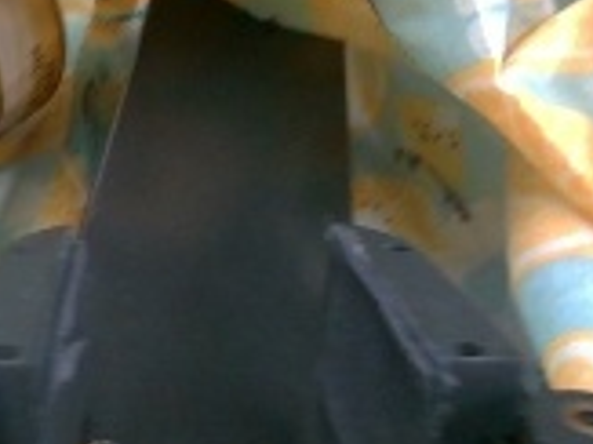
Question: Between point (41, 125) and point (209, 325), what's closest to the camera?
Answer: point (209, 325)

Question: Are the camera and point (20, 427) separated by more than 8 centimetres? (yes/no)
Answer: no

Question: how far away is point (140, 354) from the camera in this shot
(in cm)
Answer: about 11.5 centimetres

